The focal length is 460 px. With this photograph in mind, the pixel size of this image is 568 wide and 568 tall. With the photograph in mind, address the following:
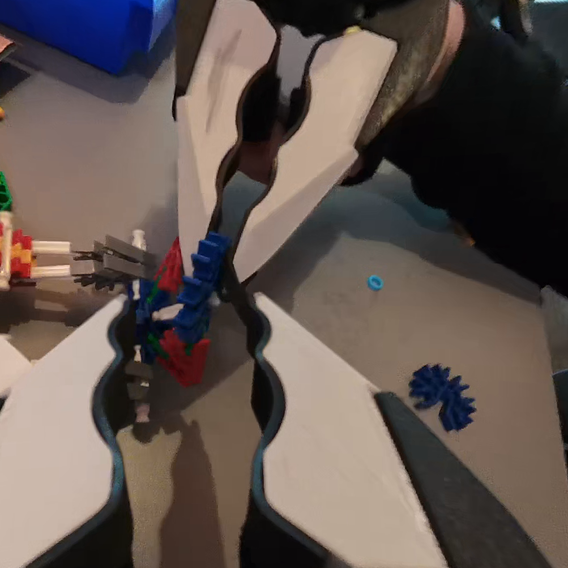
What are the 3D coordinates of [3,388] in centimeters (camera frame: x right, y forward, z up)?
(-6.4, 9.2, -2.4)

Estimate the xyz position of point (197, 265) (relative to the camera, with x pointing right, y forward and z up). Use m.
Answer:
(-0.029, 0.145, 0.005)

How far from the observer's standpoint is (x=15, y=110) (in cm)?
25.7

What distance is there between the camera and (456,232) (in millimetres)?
380

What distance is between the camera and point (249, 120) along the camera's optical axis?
194 mm

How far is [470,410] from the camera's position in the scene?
26.8 cm

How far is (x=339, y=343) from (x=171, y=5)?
0.251 m

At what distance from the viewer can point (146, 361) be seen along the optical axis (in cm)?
16.7

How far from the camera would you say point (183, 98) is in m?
0.164

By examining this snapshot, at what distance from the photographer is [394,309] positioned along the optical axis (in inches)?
11.77

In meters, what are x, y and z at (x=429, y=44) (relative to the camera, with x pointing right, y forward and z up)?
(0.045, 0.178, 0.077)

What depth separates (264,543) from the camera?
0.069 metres

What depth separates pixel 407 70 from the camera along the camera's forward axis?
0.573 feet
